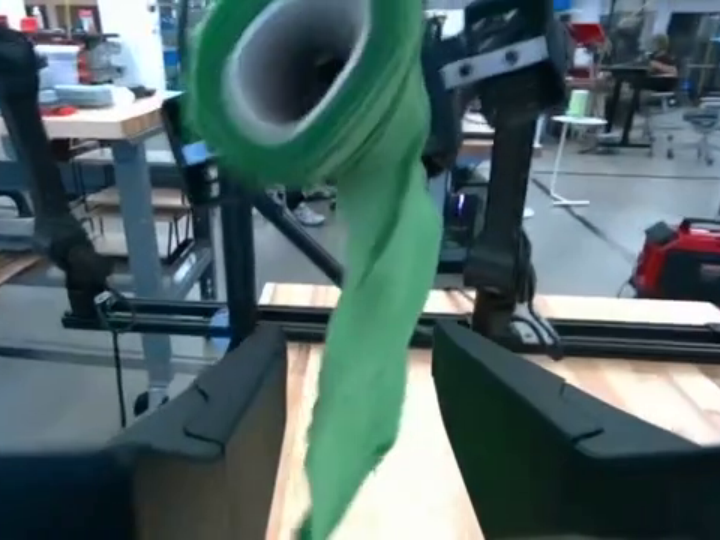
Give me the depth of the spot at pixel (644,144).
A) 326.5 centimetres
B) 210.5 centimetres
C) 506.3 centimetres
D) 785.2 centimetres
C)
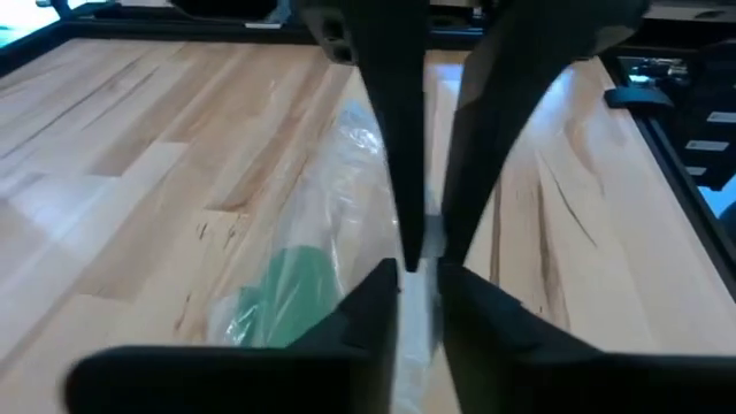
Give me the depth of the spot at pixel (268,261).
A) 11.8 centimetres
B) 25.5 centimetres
B)
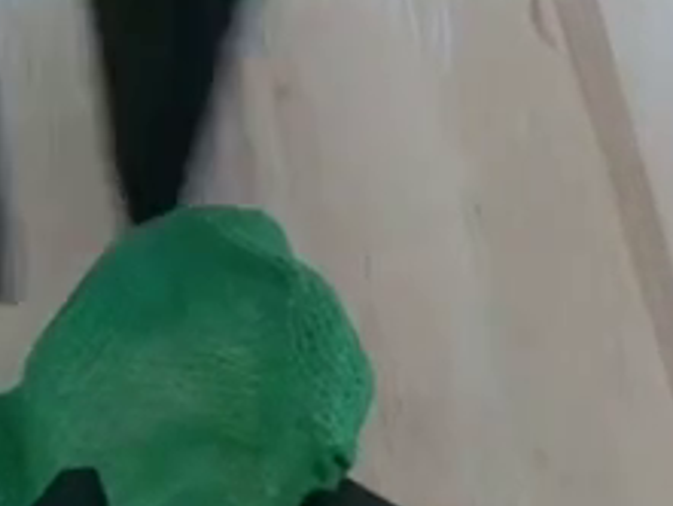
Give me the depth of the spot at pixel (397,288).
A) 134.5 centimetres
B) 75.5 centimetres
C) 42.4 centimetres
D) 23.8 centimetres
D)
